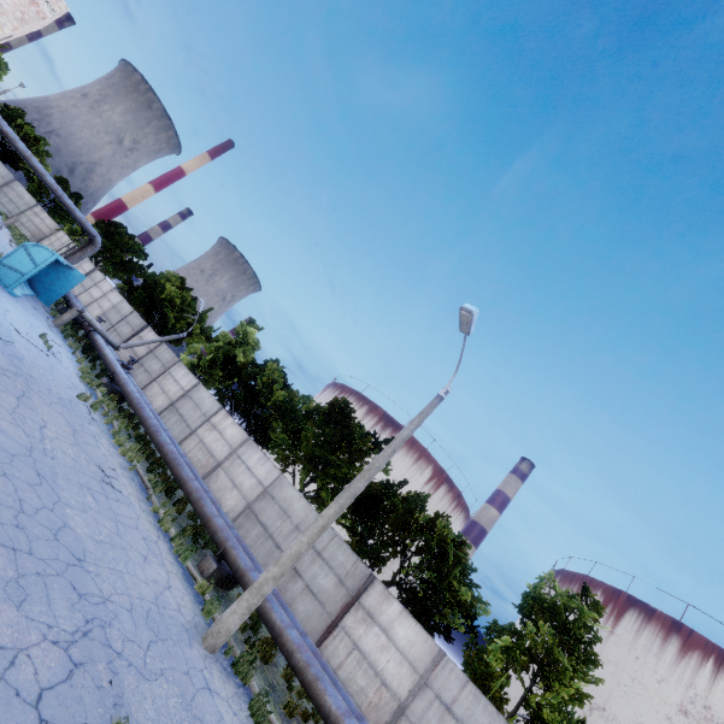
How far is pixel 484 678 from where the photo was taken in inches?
492

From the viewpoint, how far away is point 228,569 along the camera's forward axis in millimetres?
12656

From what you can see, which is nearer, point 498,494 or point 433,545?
point 433,545

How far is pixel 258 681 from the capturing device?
9816mm

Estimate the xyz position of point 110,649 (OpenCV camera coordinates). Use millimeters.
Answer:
(-4049, 4613, 6215)

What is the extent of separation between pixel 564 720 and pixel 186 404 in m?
20.2

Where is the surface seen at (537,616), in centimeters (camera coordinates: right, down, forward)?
(624, 902, 1403)

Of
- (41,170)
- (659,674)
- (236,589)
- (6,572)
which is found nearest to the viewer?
(6,572)

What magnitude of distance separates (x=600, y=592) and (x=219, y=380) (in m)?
73.7

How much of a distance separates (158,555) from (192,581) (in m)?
1.36

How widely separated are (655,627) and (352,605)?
71.2 meters

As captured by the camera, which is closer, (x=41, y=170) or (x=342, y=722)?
(x=342, y=722)

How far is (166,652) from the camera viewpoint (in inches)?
294

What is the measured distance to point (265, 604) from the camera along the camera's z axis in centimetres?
1092

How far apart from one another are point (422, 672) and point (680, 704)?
6756cm

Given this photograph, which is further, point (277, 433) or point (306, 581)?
point (277, 433)

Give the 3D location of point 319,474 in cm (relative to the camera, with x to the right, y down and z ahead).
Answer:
(-196, 512, 1777)

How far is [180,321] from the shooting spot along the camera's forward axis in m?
33.7

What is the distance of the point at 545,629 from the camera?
42.2 ft

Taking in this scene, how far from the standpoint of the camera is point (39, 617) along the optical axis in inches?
216

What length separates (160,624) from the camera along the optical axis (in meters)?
7.99

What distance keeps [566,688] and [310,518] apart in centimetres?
968

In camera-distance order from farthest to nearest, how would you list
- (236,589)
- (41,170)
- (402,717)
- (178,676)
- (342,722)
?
1. (41,170)
2. (236,589)
3. (402,717)
4. (342,722)
5. (178,676)
